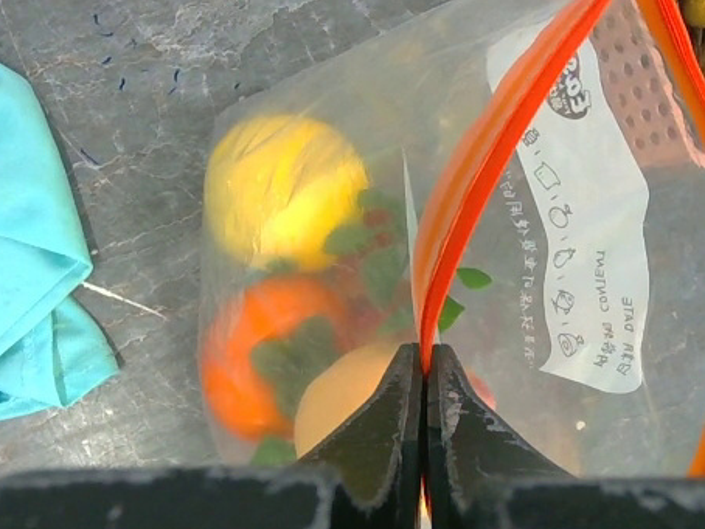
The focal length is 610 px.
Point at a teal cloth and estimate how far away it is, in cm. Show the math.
Pixel: (16, 349)
Edge pixels: (23, 79), (23, 414)
Size in pixels = 414 - 79 = 335 px
Physical size ≈ 16.5 cm
Distance = focal length × physical size / size in pixels = 610 × 16.5 / 335 = 30.0 cm
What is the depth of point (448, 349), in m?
0.139
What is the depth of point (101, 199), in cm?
31.5
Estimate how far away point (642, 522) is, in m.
0.032
